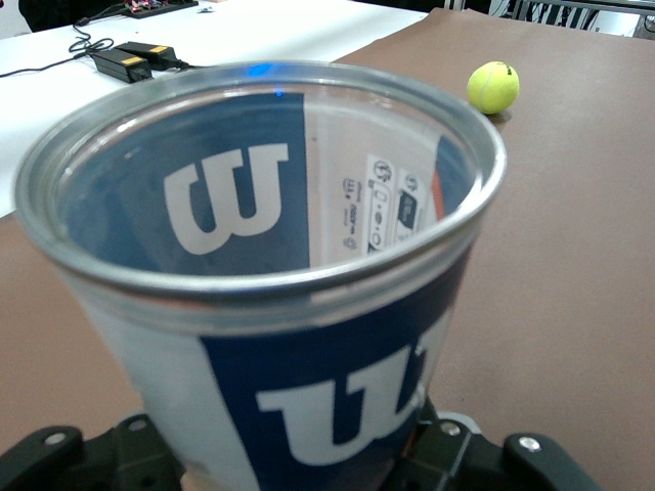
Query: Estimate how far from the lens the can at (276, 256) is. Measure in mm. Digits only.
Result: 157
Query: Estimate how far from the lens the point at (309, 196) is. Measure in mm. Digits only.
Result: 146
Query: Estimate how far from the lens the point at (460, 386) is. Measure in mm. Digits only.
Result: 255
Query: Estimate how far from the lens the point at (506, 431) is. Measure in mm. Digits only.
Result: 234
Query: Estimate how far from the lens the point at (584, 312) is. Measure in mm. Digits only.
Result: 299
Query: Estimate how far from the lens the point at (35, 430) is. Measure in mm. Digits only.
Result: 234
